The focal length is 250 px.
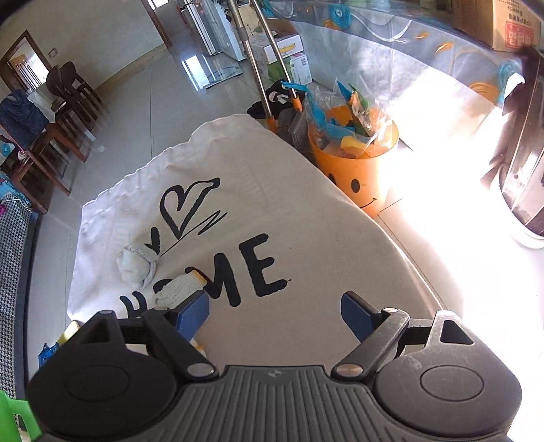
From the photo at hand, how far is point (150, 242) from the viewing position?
0.374 metres

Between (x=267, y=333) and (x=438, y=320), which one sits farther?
(x=267, y=333)

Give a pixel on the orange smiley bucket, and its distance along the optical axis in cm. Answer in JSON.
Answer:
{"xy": [357, 169], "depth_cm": 44.1}

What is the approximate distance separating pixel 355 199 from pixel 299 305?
318 mm

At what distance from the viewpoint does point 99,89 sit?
2541mm

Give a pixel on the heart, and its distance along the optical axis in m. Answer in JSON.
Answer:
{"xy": [184, 206], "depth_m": 0.378}

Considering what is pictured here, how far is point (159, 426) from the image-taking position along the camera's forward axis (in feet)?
0.118

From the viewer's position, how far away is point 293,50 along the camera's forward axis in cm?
89.9

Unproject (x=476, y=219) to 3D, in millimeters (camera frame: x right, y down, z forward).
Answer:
(546, -46, 527)

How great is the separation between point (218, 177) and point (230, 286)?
0.589ft

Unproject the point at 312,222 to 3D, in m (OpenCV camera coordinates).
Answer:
(0.050, -0.018, 0.331)

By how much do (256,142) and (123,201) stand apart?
0.954 ft

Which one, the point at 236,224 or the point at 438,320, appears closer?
the point at 438,320

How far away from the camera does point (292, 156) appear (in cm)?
40.3

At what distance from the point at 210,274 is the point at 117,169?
1156 mm

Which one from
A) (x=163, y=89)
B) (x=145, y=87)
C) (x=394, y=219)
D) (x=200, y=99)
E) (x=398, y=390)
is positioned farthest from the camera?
(x=145, y=87)

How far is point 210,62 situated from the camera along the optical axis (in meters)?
1.598

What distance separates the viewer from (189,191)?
0.383m

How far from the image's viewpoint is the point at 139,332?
0.257ft
